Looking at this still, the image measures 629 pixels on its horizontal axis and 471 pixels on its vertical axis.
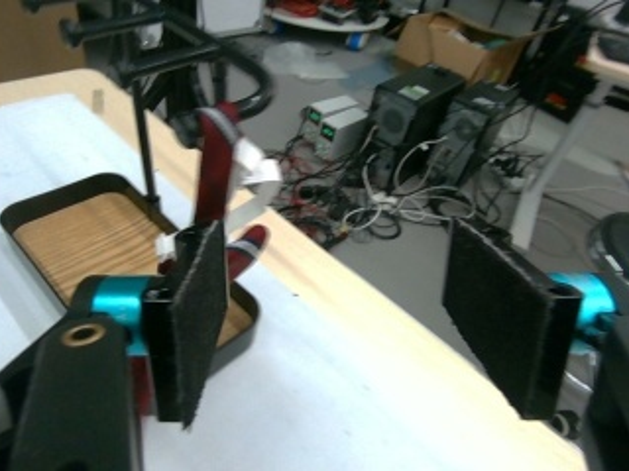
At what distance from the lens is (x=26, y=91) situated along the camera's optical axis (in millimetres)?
525

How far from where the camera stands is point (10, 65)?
161.2cm

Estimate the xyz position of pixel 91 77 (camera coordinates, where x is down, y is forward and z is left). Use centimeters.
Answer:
(-22.3, 58.3, 31.4)

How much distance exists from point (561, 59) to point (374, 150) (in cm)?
148.2

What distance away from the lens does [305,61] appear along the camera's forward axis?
8.140ft

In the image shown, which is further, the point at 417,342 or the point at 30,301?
the point at 417,342

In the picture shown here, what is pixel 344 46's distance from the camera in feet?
9.139

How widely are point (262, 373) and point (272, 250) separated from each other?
0.137 m

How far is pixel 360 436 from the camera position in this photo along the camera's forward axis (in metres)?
0.269

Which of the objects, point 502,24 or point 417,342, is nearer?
point 417,342

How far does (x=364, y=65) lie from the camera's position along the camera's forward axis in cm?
259.2

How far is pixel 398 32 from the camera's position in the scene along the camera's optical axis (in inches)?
114.81

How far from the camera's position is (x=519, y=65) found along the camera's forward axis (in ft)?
8.124

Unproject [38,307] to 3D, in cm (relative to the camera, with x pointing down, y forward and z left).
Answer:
(5.1, 28.9, 19.4)

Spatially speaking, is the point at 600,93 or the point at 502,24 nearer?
the point at 600,93

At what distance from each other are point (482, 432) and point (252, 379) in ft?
0.518

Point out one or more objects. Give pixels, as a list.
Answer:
- bow tie (215,177)

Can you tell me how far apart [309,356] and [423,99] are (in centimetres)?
129.5
